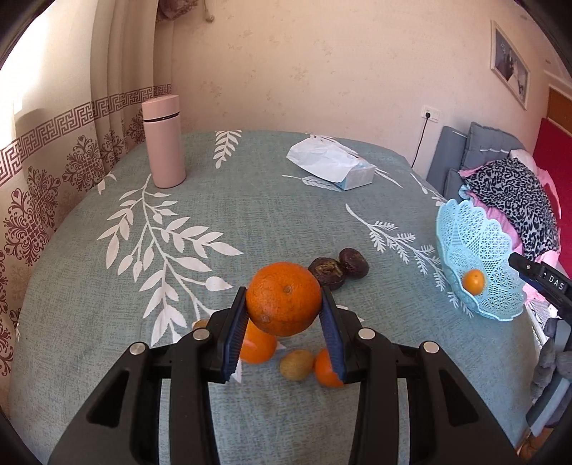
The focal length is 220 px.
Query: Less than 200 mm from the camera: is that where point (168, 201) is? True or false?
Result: False
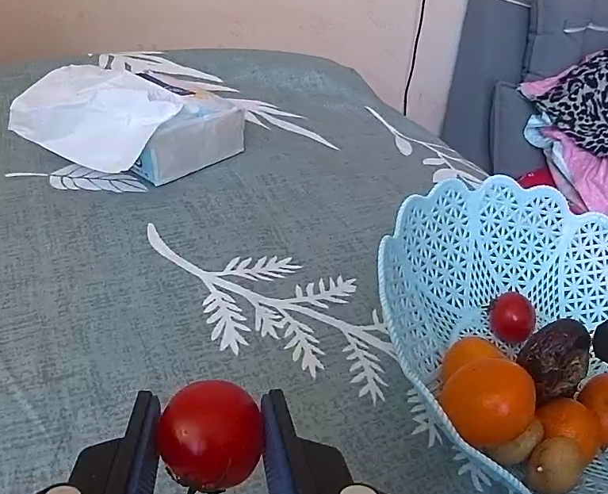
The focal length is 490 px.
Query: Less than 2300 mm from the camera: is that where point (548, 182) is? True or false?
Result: True
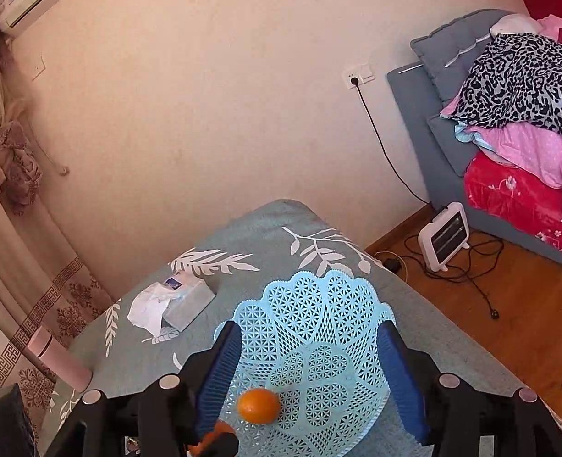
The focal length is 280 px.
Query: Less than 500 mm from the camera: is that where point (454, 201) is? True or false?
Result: False
